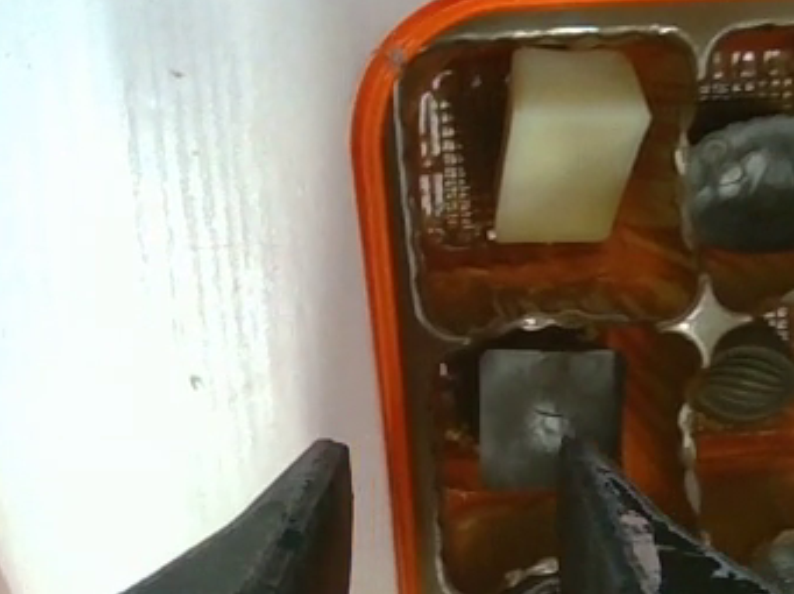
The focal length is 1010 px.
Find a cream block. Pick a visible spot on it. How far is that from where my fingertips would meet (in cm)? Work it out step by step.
Where the fingertips would meet: pixel (452, 458), depth ~ 14.9 cm
Cream block: pixel (569, 143), depth ~ 15.8 cm
Ahead = object depth - fingertip depth = 15.8 - 14.9 = 0.9 cm
Right of the fingertips ~ 1.8 cm
Down from the fingertips ~ -4.8 cm
Distance = sqrt(ahead**2 + right**2 + down**2) = sqrt(0.9**2 + 1.8**2 + (-4.8)**2) = 5.2 cm
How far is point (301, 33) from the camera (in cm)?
18.0
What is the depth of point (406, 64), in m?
0.132
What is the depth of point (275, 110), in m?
0.183
